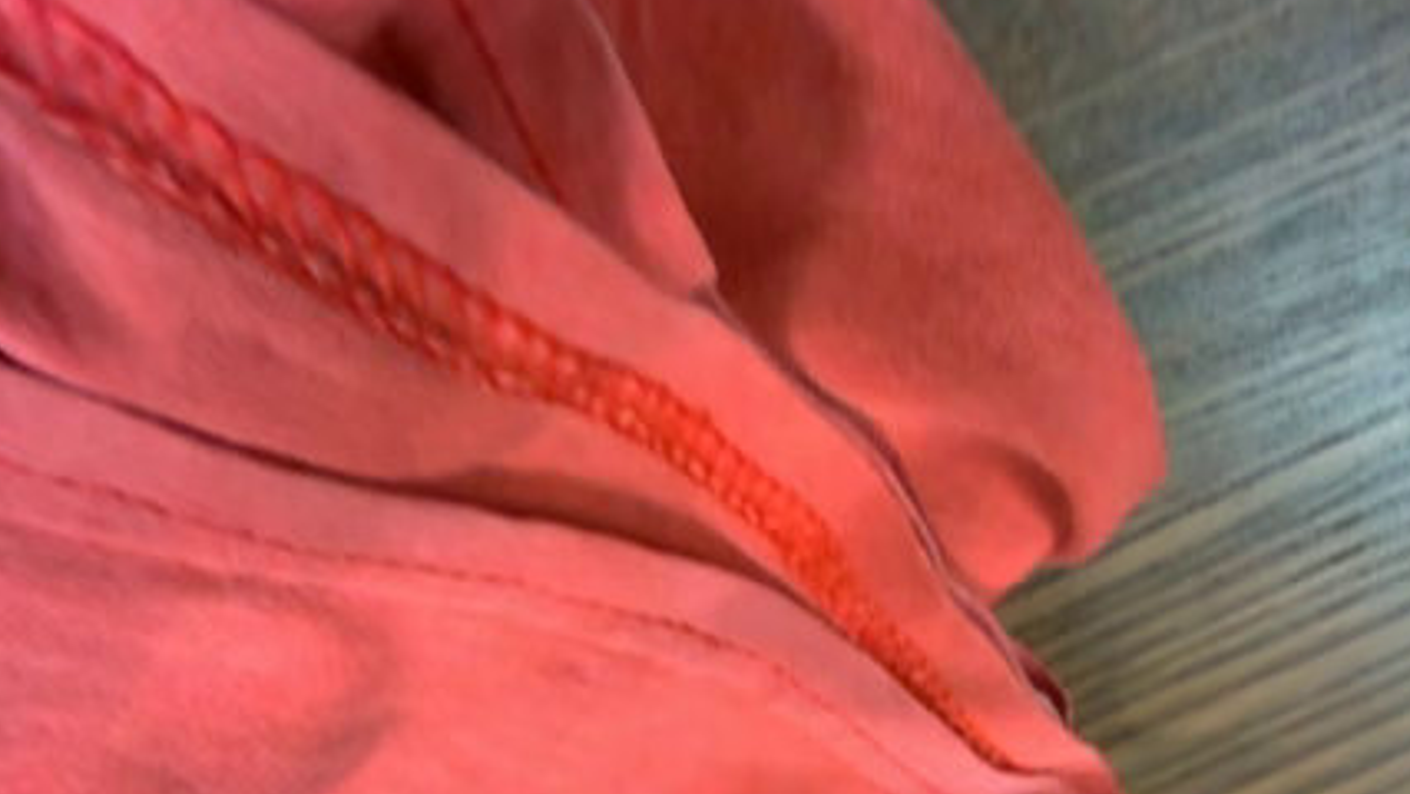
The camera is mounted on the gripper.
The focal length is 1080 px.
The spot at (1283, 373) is 0.0 centimeters above the table.
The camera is 11.8 centimeters above the table.
